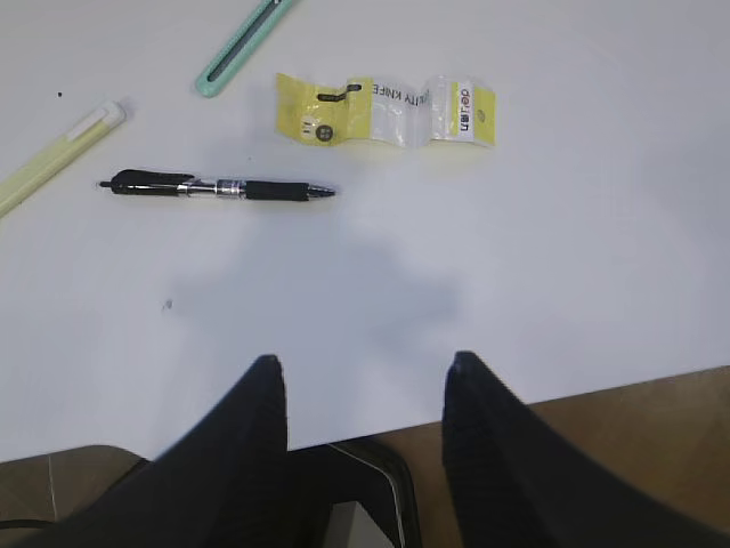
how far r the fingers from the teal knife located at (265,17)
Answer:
Around 30.0 centimetres, I'd say.
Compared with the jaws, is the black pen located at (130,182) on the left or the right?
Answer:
My answer: left.
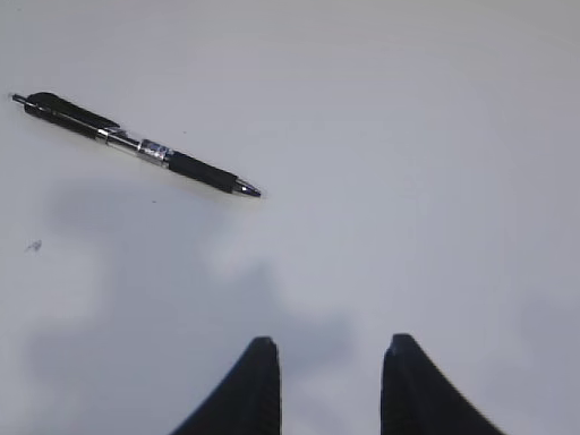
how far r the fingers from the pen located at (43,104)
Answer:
Around 26.7 centimetres, I'd say.
